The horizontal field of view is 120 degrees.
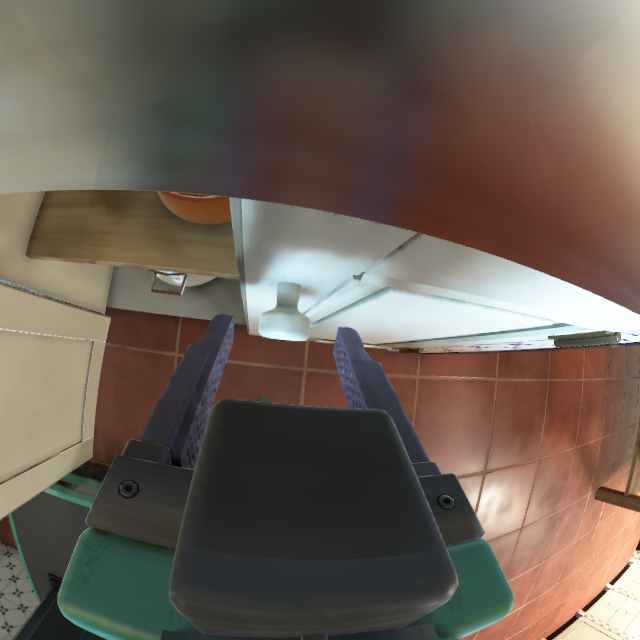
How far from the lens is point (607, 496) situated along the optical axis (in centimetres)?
95.1

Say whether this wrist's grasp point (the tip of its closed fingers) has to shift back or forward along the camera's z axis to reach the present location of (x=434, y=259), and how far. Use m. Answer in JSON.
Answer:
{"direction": "back", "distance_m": 0.054}

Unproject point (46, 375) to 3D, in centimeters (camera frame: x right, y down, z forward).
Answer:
(-47.5, 9.6, 37.4)

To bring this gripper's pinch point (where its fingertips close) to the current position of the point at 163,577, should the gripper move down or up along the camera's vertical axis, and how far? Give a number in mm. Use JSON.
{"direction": "down", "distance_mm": 33}

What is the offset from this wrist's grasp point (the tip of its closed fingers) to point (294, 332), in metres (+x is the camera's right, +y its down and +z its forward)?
(0.006, -0.001, -0.004)

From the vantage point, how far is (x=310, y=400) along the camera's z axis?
758 mm

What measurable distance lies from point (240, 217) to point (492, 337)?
348mm

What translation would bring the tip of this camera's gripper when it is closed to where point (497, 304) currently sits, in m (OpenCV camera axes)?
(0.127, -0.017, -0.003)

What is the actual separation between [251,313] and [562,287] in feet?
0.925

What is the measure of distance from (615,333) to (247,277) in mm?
343

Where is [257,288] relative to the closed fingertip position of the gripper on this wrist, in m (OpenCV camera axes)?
(-0.022, -0.029, 0.029)

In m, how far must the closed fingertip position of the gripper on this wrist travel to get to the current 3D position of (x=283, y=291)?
0.025

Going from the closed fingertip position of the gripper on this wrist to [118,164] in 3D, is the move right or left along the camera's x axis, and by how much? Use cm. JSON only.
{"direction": "left", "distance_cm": 2.5}

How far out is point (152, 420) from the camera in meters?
0.078

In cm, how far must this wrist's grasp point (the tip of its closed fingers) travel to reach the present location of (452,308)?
12.4

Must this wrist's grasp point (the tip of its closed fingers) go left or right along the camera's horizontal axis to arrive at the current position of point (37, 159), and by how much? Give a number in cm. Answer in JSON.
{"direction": "left", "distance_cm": 4.7}

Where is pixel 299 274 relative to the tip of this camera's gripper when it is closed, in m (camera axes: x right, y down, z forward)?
(0.009, -0.031, -0.012)

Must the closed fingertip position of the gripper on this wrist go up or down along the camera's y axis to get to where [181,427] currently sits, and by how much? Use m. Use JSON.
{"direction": "down", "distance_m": 0.023}

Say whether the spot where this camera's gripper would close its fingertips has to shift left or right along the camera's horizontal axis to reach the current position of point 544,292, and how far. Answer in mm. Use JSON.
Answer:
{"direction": "right", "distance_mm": 138}

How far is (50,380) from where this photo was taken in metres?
0.387
